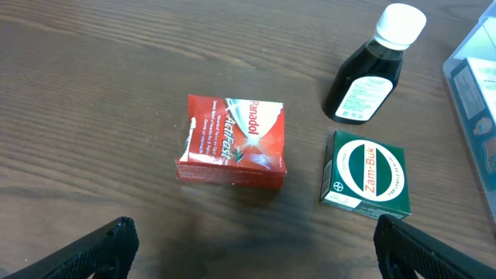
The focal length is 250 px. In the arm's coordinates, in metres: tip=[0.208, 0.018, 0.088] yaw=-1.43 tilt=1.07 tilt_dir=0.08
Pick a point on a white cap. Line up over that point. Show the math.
White cap: pixel (401, 25)
Where the gripper would land: (232, 268)
Error right in the picture ≈ 0.107 m
Error up in the picture ≈ 0.143 m
Picture right, in the arm's axes = (cos(yaw), sin(yaw)) = (cos(-1.43), sin(-1.43)) = (0.140, -0.990)
Picture up, in the arm's axes = (-sin(yaw), cos(yaw)) = (0.990, 0.140)
Move = error right × picture right + error up × picture up = 0.107 × (0.140, -0.990) + 0.143 × (0.990, 0.140) = (0.157, -0.086) m
Target = tip + move = (0.208, 0.018) + (0.157, -0.086) = (0.365, -0.068) m
Distance to move = √(0.157² + (-0.086)²) = 0.179 m
Lined up to begin with (within 0.02 m)? 0.179 ≥ 0.02, so no
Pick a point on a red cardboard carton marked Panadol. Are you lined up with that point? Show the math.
Red cardboard carton marked Panadol: pixel (231, 142)
Where the gripper would land: (232, 268)
Error right in the picture ≈ -0.007 m
Error up in the picture ≈ 0.084 m
Picture right, in the arm's axes = (cos(yaw), sin(yaw)) = (cos(-1.43), sin(-1.43)) = (0.140, -0.990)
Picture up, in the arm's axes = (-sin(yaw), cos(yaw)) = (0.990, 0.140)
Move = error right × picture right + error up × picture up = -0.007 × (0.140, -0.990) + 0.084 × (0.990, 0.140) = (0.082, 0.019) m
Target = tip + move = (0.208, 0.018) + (0.082, 0.019) = (0.290, 0.037) m
Distance to move = √(0.082² + 0.019²) = 0.084 m
Lined up (within 0.02 m)? 0.084 ≥ 0.02, so no
